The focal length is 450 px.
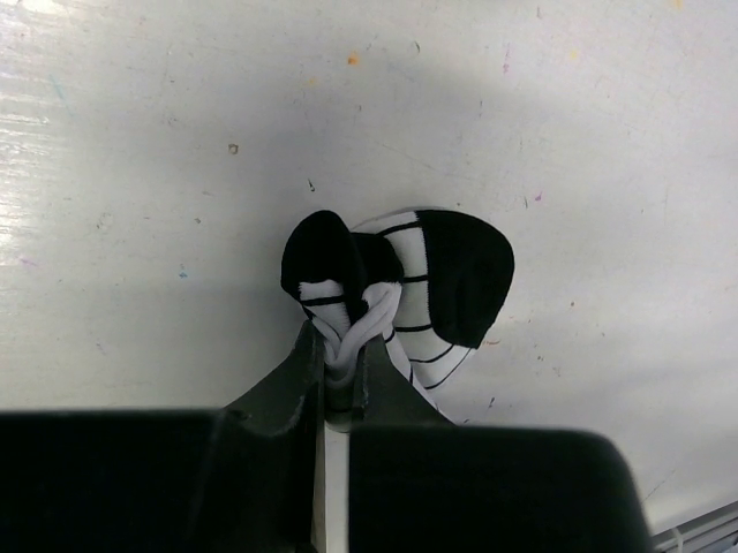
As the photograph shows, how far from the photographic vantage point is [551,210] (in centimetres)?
19.2

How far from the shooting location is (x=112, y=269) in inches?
4.91

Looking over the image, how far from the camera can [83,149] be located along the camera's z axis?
0.111 m

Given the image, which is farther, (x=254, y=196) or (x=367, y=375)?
(x=254, y=196)

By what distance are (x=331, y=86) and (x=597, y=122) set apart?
11.8 centimetres

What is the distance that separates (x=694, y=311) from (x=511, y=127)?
208mm

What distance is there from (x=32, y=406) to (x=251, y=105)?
107mm

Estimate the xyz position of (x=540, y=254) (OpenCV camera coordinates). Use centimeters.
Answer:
(7.6, -1.1, 19.9)

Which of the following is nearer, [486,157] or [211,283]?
[211,283]

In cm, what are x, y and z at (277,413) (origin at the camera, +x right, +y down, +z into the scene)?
(-1.5, 2.3, 7.6)

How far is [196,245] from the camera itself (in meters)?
0.133

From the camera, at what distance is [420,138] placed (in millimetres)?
151

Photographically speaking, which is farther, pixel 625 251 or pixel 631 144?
pixel 625 251

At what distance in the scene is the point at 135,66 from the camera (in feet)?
0.359

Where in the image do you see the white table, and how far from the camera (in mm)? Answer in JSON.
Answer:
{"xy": [138, 173], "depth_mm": 119}

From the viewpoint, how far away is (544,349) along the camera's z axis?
228 millimetres

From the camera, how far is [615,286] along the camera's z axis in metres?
0.234

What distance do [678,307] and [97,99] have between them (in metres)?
0.308
